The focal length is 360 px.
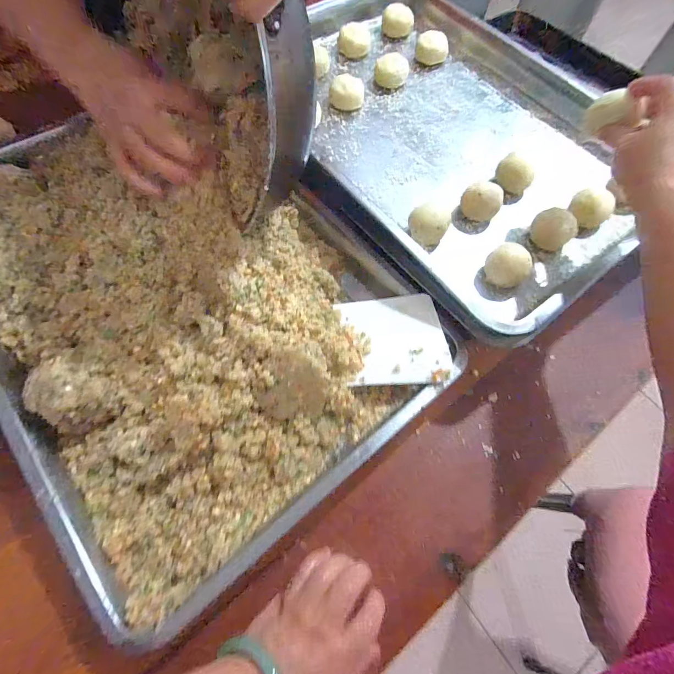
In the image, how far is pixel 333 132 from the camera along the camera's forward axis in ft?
1.704

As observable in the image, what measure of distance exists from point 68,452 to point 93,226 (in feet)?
0.788

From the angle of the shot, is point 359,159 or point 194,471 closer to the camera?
point 194,471

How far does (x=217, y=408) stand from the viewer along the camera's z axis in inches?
12.72

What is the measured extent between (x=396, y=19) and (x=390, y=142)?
10.85 inches

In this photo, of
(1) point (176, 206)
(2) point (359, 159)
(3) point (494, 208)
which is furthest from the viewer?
(2) point (359, 159)

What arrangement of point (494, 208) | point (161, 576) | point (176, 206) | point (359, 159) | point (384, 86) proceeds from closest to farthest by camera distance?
point (161, 576), point (176, 206), point (494, 208), point (359, 159), point (384, 86)

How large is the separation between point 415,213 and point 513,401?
0.236 m

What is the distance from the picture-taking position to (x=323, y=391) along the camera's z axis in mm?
356

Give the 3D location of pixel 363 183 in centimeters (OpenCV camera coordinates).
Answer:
(3.4, -20.1, 47.4)

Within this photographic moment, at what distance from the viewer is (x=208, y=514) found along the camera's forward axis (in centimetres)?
32.4

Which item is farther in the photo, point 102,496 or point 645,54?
point 645,54

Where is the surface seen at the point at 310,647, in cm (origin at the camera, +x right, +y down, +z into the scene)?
(-1.9, 23.0, 26.9)

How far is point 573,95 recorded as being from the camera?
0.524m

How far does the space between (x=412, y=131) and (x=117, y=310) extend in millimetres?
455

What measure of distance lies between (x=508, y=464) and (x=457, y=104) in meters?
0.512

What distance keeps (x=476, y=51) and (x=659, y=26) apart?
179.9cm

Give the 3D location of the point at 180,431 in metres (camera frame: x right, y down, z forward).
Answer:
(-0.136, 0.082, 0.316)

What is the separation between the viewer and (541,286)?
41.0 cm

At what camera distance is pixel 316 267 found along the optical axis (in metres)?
0.432

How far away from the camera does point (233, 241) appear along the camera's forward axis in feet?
1.186

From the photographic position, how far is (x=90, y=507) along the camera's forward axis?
0.318 meters
